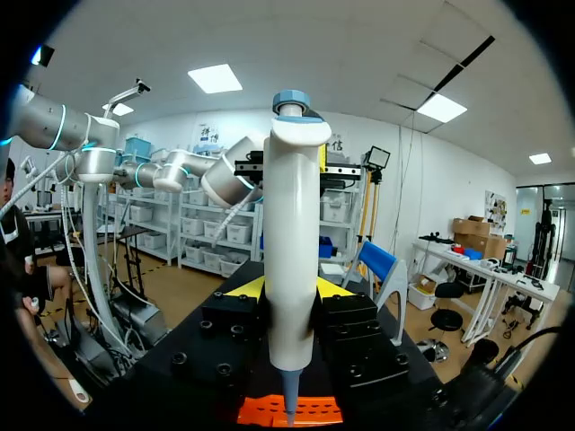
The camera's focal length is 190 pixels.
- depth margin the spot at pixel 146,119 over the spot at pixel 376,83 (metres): 1.15
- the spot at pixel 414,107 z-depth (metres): 1.93
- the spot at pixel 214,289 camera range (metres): 1.99
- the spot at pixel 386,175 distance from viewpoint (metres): 2.62
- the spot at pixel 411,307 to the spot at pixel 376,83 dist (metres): 2.77
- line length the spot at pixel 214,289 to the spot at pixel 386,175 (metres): 2.88
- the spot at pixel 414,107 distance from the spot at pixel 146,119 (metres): 4.96
